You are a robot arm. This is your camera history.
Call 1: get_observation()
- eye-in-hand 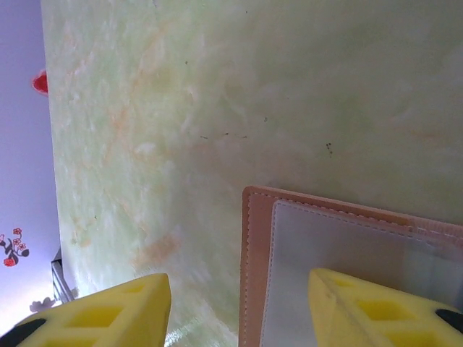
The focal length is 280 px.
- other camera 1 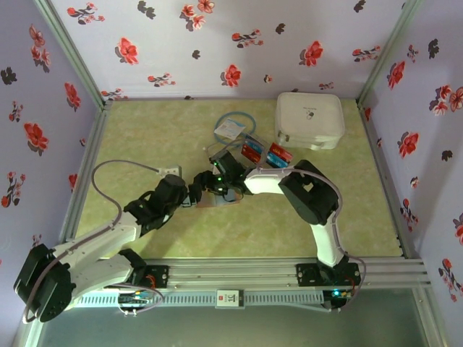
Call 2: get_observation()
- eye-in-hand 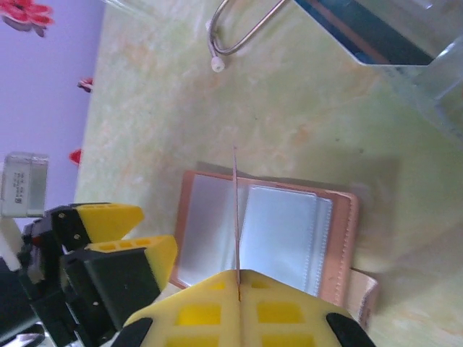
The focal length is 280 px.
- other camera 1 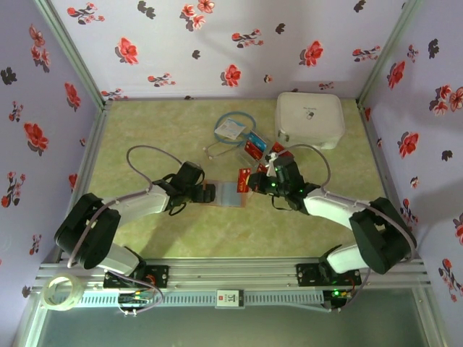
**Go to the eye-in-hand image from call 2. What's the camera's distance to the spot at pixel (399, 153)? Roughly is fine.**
~15 centimetres.

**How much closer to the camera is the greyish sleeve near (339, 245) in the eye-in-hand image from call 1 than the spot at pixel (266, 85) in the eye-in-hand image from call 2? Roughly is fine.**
13 centimetres.

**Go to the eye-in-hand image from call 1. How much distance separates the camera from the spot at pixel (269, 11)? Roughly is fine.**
~10 centimetres.

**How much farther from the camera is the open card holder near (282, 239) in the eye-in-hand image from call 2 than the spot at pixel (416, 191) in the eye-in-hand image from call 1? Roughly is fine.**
11 centimetres.

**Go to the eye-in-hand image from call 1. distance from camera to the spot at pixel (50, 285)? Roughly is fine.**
~54 centimetres.

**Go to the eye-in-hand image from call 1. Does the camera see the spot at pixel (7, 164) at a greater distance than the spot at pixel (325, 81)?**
Yes.

